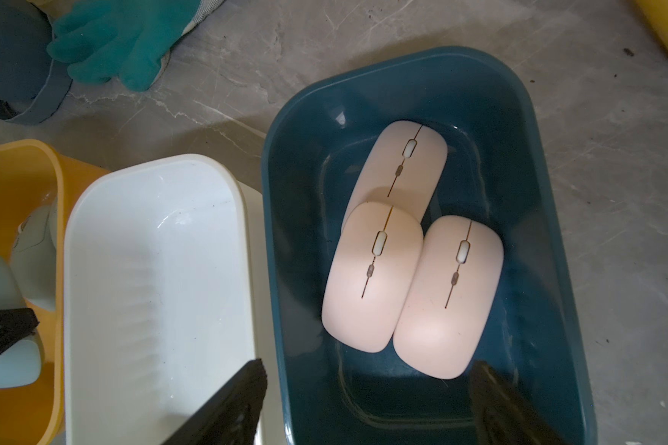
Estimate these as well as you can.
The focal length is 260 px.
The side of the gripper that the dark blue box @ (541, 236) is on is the right.
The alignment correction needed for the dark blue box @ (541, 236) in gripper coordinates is 9.8 cm to the right and 2.2 cm up.
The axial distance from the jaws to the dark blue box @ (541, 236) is 6.1 cm.
